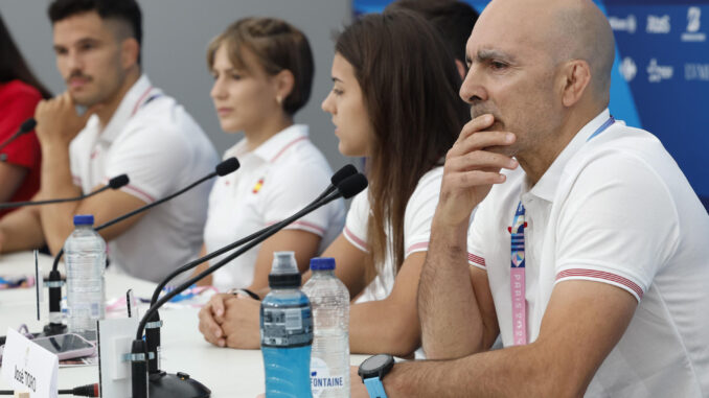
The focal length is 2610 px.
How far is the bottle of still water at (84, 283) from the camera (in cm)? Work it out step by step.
Opposite edges: (87, 214), (87, 338)
Actual size: about 21.4 cm
Size in the image = 338 - 214 = 124 px
Distance from the camera = focal length * actual size / size in the image = 2610 * 21.4 / 124 = 450.4 cm
